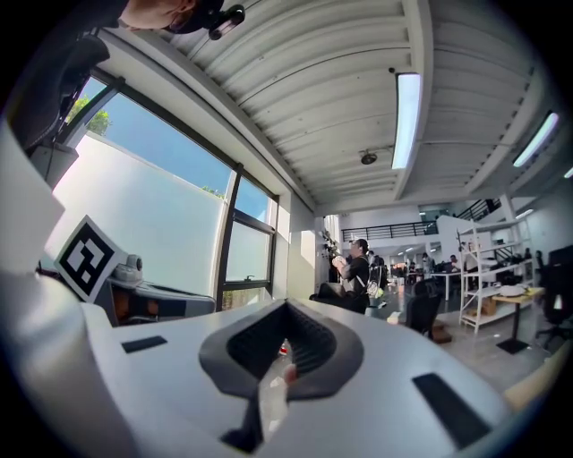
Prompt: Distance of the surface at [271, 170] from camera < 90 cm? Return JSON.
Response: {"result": false}

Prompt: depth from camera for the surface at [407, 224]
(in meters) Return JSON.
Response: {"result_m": 3.978}

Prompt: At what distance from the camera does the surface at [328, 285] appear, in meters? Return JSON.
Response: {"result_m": 1.457}

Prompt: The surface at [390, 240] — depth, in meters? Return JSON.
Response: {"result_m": 4.194}

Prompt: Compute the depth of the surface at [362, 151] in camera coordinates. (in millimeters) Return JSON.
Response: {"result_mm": 1558}

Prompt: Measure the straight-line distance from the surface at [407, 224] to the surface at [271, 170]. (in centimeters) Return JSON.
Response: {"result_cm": 520.7}

